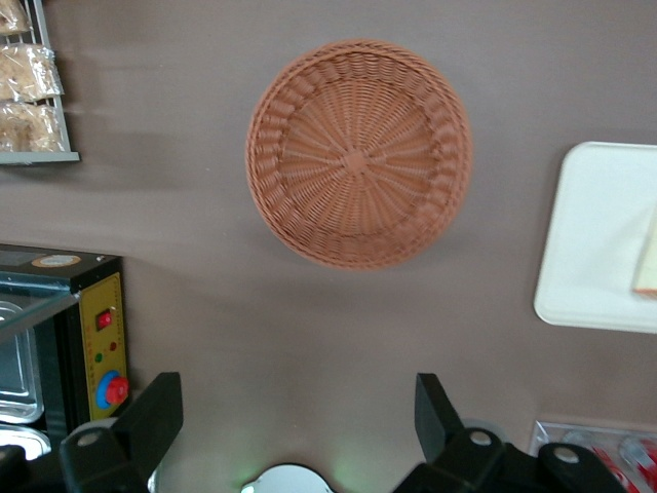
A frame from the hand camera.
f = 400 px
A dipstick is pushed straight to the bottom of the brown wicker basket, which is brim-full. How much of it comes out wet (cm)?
about 4.8 cm

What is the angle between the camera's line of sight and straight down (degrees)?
about 15 degrees

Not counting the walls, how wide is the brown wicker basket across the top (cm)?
about 27.6 cm

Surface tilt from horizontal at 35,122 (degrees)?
about 7 degrees

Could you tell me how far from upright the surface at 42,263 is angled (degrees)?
about 1 degree

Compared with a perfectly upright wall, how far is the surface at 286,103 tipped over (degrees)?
about 32 degrees

